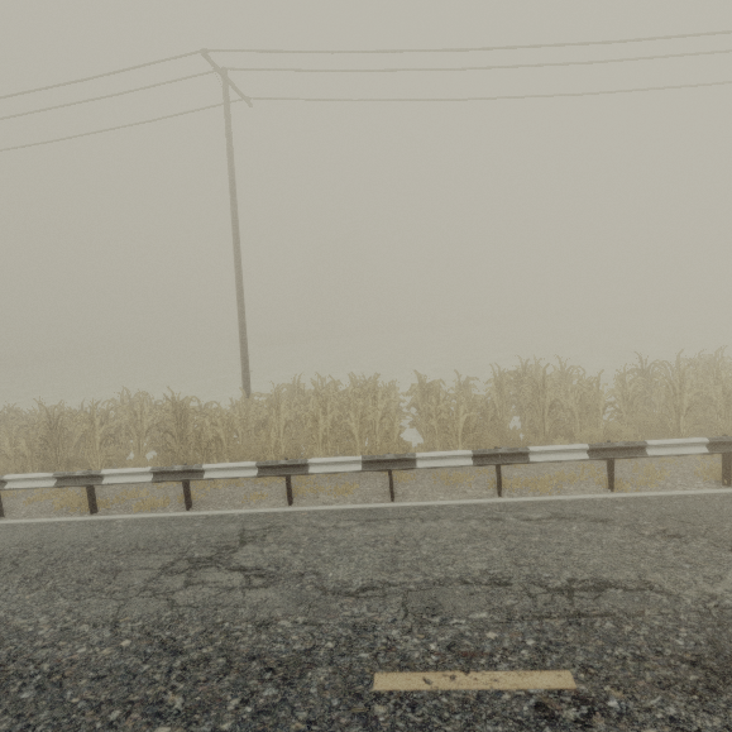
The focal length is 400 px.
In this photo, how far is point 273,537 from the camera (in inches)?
257

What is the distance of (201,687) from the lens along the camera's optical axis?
3.92 metres

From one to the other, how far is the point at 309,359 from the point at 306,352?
303 inches

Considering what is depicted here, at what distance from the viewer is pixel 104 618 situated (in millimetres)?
4979

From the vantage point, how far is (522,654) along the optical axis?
3916 mm

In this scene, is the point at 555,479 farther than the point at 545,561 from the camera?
Yes

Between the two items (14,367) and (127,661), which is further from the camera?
(14,367)

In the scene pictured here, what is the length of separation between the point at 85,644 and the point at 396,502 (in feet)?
15.3

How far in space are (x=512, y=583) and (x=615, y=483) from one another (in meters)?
4.04

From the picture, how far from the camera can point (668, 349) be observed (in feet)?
88.0

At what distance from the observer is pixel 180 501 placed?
28.2 ft

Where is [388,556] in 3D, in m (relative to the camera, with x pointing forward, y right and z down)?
(5.69, 0.32, 2.64)

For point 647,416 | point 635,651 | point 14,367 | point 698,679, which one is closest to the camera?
point 698,679

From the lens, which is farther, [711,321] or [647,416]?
[711,321]

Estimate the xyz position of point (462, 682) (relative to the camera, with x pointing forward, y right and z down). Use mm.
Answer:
(3698, 863, 2821)

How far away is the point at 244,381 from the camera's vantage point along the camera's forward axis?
14.2 metres

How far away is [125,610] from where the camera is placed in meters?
5.10

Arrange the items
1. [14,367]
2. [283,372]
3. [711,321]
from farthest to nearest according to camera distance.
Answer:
[14,367], [711,321], [283,372]
